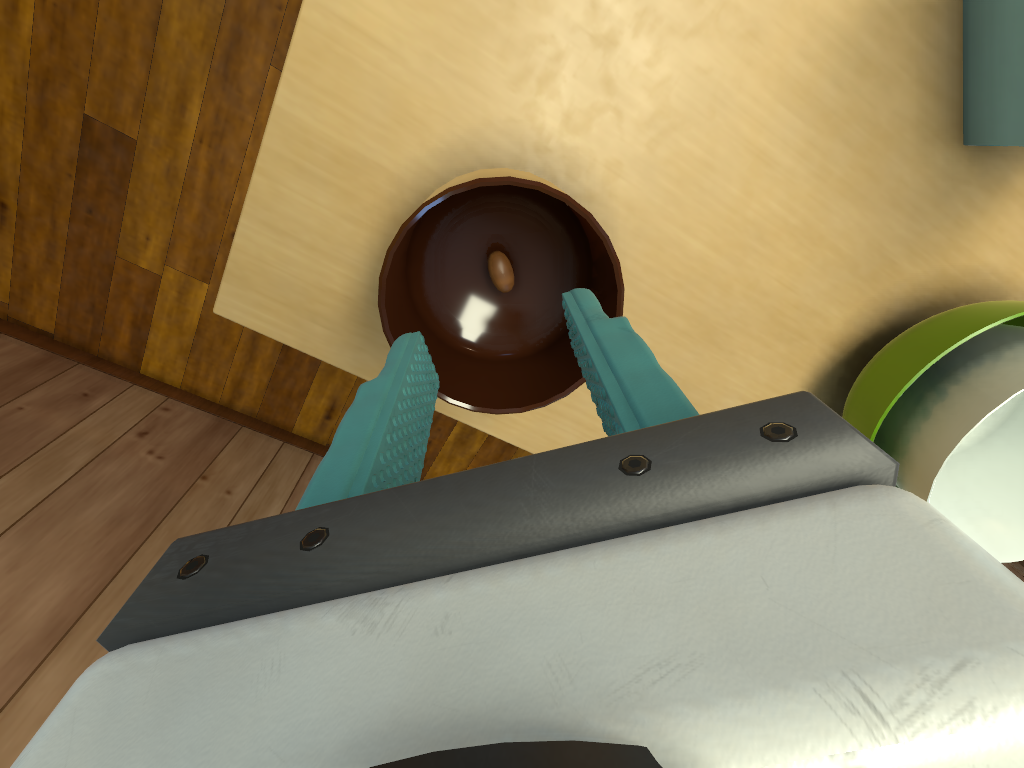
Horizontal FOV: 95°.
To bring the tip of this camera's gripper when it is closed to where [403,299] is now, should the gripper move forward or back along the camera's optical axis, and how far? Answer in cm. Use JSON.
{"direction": "forward", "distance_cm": 21.8}

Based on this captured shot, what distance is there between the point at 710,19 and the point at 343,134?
30.6 centimetres

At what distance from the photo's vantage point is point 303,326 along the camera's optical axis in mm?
466

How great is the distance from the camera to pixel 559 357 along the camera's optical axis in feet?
1.398

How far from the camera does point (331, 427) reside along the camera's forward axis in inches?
62.63

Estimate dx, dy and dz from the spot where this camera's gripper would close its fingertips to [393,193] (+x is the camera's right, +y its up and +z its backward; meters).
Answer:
(-0.099, 0.151, -0.228)

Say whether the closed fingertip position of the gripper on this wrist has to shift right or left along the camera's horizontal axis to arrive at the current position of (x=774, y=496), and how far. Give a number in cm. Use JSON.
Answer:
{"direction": "right", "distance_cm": 3.8}

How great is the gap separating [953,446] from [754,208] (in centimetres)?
25.6

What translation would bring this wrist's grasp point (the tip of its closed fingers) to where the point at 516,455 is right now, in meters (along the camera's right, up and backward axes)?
(0.022, -0.275, -1.495)

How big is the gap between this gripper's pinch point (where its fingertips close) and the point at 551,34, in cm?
31.4

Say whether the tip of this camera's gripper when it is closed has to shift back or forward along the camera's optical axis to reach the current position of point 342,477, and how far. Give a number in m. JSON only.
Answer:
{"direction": "back", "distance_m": 0.081}

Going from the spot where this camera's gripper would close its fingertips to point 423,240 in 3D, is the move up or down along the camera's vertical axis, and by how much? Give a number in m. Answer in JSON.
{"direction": "up", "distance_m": 0.111}

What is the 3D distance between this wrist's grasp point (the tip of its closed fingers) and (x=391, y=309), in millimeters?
196

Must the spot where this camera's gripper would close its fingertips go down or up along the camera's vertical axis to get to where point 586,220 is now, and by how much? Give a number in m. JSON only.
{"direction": "up", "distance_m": 0.094}

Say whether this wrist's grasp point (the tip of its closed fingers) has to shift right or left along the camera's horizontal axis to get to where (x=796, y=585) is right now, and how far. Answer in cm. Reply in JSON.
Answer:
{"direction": "right", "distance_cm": 3.4}

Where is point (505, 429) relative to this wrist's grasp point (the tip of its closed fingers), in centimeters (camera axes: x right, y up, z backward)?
(-0.2, -7.0, -35.0)

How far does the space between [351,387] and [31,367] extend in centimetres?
84.3

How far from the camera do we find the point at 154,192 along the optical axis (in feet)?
4.029

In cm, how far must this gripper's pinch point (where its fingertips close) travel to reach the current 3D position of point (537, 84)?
29.9

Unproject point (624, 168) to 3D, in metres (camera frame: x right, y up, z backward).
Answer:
(0.099, 0.190, -0.411)
